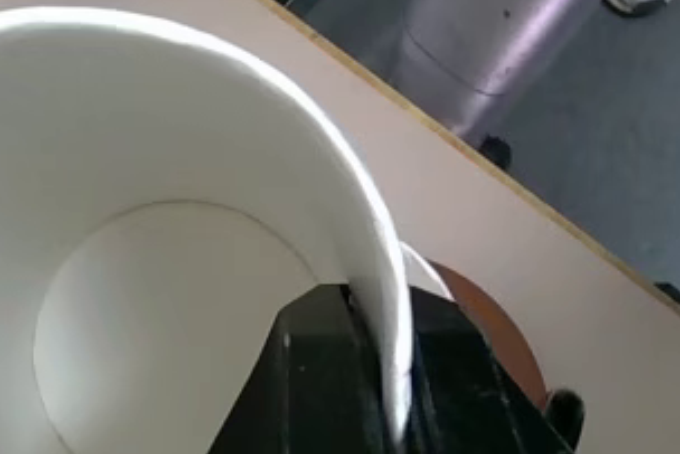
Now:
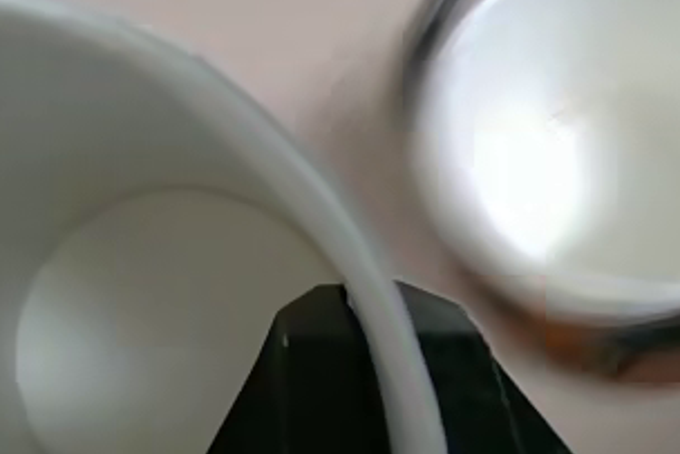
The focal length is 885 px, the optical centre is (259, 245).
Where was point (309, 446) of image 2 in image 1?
on the gripper
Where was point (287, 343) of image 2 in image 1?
on the gripper
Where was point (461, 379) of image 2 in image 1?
on the gripper
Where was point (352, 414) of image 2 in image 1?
on the gripper
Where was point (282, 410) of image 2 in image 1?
on the gripper
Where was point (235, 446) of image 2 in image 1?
on the gripper
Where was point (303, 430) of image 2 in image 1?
on the gripper
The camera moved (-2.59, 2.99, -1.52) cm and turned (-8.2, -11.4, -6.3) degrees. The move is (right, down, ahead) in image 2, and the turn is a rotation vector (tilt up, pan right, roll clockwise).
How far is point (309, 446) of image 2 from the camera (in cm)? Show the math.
In image 1: it moves with the camera, so can't triangulate
Depth by eye ≈ 6.4 cm
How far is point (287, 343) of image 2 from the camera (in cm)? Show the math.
In image 1: it moves with the camera, so can't triangulate
Depth by eye ≈ 7.2 cm
